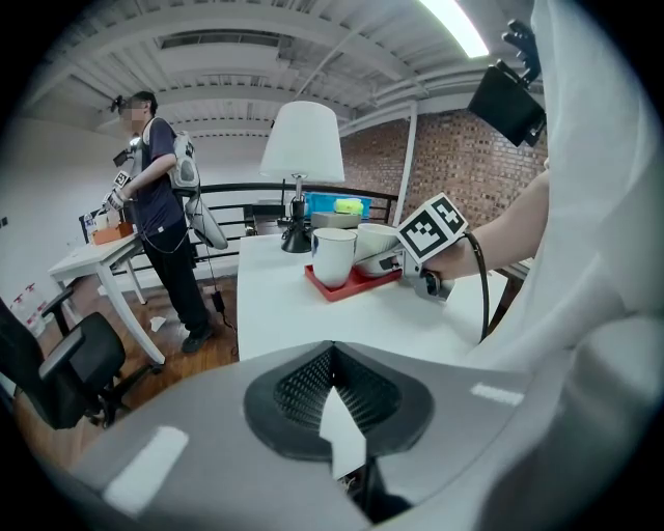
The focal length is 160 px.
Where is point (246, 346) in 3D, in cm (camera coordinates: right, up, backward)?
(-10.2, -9.6, -16.0)

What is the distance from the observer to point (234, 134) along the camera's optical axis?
309.6 cm

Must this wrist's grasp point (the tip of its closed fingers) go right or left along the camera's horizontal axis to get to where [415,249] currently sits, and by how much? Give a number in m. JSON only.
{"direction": "right", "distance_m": 0.113}

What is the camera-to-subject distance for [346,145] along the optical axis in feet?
11.24

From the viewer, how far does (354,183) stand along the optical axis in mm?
3466

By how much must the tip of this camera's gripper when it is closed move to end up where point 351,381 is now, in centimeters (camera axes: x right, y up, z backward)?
(0.3, -1.6, 2.9)

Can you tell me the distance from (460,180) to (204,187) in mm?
2895

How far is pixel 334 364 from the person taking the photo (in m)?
0.10

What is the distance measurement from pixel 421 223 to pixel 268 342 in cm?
25.2

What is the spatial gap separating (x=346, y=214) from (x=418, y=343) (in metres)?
0.65

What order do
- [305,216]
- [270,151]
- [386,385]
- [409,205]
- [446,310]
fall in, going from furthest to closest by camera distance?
1. [409,205]
2. [305,216]
3. [270,151]
4. [446,310]
5. [386,385]

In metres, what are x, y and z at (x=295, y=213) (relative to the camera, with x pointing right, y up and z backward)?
(-0.100, 0.140, -0.400)

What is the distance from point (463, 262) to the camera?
20.7cm

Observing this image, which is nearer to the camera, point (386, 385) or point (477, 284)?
point (386, 385)

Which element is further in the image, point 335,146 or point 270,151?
point 335,146

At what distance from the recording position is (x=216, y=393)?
4.3cm

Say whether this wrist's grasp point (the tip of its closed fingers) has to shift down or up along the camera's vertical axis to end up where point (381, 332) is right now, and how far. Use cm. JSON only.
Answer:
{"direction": "down", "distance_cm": 4.0}

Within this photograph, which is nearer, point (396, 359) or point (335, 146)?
point (396, 359)

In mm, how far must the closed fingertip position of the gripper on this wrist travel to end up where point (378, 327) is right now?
122

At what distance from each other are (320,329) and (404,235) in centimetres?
17.9

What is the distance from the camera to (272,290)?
26.4 centimetres

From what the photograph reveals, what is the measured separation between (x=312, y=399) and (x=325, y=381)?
1.7 cm

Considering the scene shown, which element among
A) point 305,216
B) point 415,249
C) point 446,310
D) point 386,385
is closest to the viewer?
point 386,385

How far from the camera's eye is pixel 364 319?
22.3cm

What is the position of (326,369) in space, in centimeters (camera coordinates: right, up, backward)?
(-0.4, -6.7, -9.0)

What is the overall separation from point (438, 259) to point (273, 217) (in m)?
0.90

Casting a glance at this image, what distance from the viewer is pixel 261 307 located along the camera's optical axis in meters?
0.22
